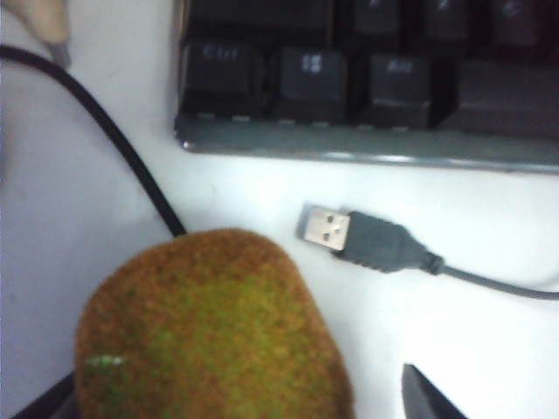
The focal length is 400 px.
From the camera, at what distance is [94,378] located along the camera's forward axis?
7.4 centimetres

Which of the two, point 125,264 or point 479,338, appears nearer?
point 125,264

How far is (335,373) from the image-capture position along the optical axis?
0.084 metres

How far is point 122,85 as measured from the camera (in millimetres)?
128

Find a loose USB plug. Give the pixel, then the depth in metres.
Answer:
(349,236), 0.123 metres

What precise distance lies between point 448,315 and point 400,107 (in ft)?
0.230

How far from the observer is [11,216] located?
0.393 feet

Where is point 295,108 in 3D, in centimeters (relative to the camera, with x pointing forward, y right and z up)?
(10.5, 0.2, 2.7)

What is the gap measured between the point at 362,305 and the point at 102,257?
82 mm

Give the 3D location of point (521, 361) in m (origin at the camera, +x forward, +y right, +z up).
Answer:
(0.129, 0.076, -0.049)

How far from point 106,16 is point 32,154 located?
5.1 centimetres

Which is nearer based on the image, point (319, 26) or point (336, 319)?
point (319, 26)

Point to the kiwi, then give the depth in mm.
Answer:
(210, 327), 78 mm

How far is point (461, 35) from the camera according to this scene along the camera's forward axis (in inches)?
4.07

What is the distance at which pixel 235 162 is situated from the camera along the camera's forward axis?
12.8cm

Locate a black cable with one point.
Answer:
[128,152]

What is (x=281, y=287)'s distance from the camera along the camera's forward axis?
0.277 feet

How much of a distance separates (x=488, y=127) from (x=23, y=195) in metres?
0.139

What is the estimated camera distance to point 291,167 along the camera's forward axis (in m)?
0.130
